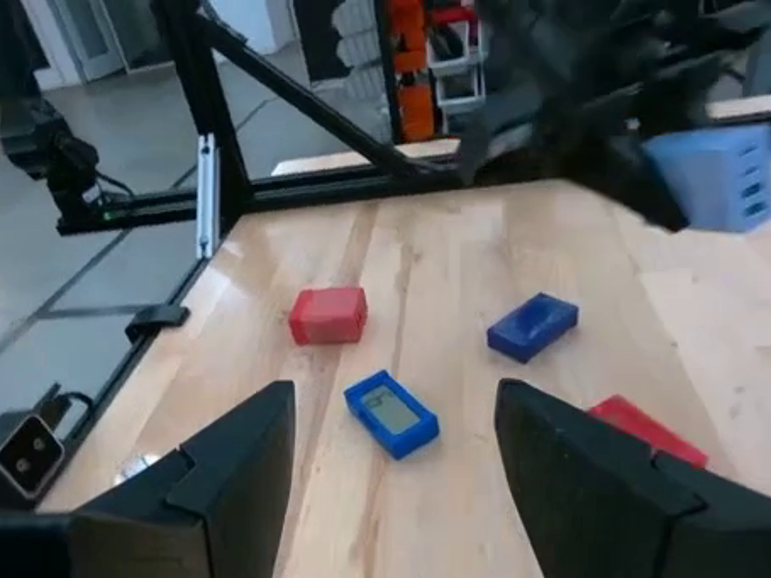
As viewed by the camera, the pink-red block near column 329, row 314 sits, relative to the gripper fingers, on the left.
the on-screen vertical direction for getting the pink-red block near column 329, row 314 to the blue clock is down
